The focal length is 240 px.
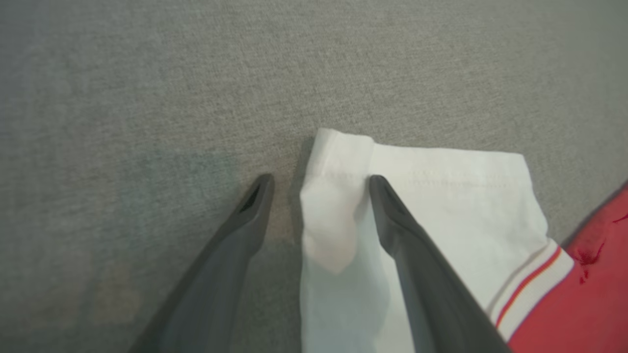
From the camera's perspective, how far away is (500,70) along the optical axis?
15.1 centimetres

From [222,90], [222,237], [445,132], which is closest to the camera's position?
[222,237]

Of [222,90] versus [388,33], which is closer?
[222,90]

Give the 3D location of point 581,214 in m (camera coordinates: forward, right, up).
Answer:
(0.158, 0.187, -0.032)

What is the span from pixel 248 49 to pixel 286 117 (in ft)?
0.115

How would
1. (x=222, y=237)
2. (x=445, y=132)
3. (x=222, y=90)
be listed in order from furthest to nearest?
(x=445, y=132)
(x=222, y=90)
(x=222, y=237)

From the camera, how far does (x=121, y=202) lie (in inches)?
3.36

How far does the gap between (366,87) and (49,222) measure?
0.139m

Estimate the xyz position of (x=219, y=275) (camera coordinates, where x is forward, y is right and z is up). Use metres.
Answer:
(0.066, -0.026, -0.030)

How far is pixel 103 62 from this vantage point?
0.290 ft

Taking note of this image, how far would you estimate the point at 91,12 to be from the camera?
89mm

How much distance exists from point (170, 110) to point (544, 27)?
266 mm

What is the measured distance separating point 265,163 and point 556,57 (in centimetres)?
23.5

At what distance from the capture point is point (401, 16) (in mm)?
135

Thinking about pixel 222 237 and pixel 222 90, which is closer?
pixel 222 237

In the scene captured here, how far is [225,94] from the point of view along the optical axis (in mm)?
101

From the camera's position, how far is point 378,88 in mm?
123

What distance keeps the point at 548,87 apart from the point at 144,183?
0.826 ft

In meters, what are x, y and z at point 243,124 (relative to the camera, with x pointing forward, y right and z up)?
(0.102, -0.030, 0.019)

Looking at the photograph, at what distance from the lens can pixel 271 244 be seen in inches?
3.87

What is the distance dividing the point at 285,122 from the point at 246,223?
1.93 inches

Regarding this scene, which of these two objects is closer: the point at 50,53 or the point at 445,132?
the point at 50,53

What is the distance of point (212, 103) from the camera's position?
0.099m
